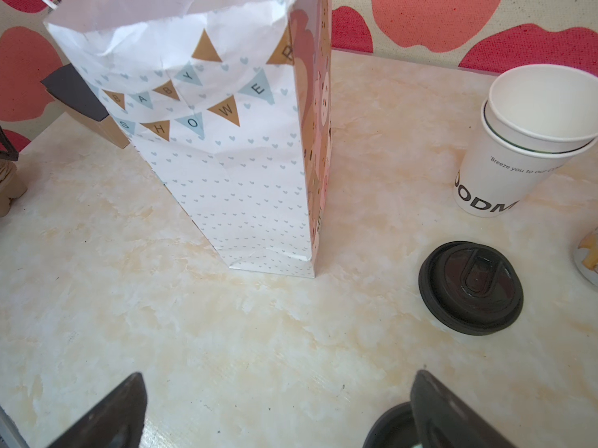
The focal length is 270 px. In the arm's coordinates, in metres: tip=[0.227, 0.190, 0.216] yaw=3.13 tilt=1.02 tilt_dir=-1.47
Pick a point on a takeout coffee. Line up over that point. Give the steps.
Takeout coffee: pixel (384, 438)
Going straight down, the gripper lands at: (312, 397)
Offset right in the picture ≈ 0.046 m
Offset up in the picture ≈ -0.021 m
Picture right, in the arm's axes = (cos(yaw), sin(yaw)) = (cos(3.13), sin(3.13)) = (-1.000, 0.012)
Picture up, in the arm's axes = (-sin(yaw), cos(yaw)) = (-0.012, -1.000)
Move = offset right × picture right + offset up × picture up = 0.046 × (-1.000, 0.012) + (-0.021) × (-0.012, -1.000) = (-0.046, 0.022) m
Goal = tip + move = (0.227, 0.190) + (-0.046, 0.022) = (0.181, 0.212) m
Distance to move = √((-0.046)² + 0.022²) = 0.051 m
Lined up to begin with (within 0.02 m)? 0.051 ≥ 0.02, so no
